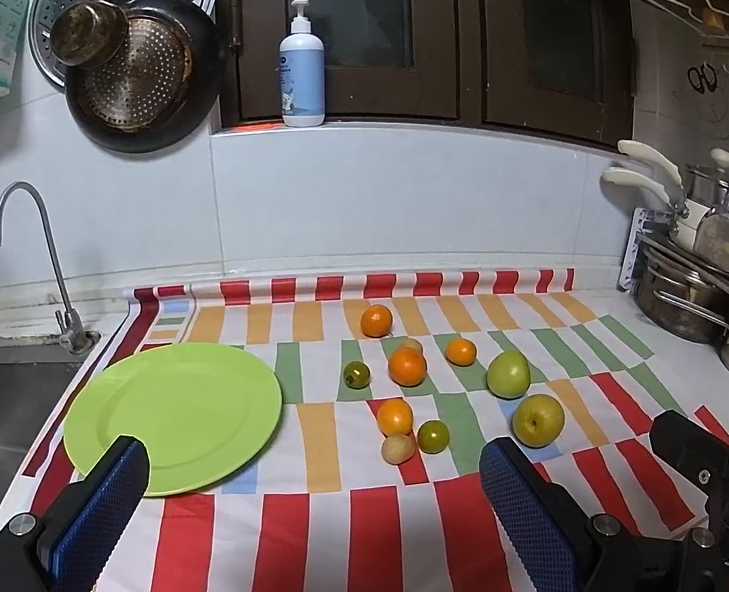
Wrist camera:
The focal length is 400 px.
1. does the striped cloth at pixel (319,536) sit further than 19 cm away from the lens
yes
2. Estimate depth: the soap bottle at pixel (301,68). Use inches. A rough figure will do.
Maybe 18 in.
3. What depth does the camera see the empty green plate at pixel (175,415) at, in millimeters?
346 mm or so.
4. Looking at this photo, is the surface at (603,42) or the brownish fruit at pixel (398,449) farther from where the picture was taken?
The surface at (603,42), by depth.
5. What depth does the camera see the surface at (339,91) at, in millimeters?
It's 549 mm away.
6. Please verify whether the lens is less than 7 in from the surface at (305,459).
no
